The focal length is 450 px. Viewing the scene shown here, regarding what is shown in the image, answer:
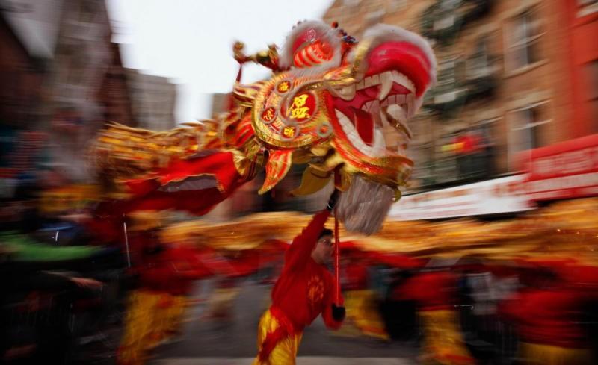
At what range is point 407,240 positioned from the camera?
4430 millimetres

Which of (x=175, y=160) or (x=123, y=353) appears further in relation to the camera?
(x=123, y=353)

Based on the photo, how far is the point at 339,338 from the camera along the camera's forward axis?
5613mm

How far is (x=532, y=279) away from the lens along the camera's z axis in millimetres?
3346

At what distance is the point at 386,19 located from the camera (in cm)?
992

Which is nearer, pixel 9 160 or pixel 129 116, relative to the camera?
pixel 9 160

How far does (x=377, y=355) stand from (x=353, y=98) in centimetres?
314

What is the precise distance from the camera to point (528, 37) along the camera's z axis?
7.66 meters

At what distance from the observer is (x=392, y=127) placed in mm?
3221

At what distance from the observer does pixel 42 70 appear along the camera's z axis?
3.29 m

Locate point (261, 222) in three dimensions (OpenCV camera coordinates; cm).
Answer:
(-38, 42, 467)

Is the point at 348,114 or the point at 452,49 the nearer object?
the point at 348,114

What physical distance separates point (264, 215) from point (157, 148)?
191 centimetres

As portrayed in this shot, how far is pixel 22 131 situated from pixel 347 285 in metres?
3.65

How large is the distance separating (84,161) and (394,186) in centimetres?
222

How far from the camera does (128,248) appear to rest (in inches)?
163

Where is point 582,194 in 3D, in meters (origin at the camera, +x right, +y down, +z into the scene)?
(2.26, 0.10, 3.61)

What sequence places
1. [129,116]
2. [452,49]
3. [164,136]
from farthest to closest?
[452,49] → [129,116] → [164,136]

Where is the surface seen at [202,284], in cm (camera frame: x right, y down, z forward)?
(-129, 136, 605)

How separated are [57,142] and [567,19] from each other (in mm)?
6510

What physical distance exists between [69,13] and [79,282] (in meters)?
2.04

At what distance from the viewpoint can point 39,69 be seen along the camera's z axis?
3291 millimetres

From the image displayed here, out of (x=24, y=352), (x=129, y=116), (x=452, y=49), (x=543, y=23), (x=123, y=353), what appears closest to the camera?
(x=24, y=352)
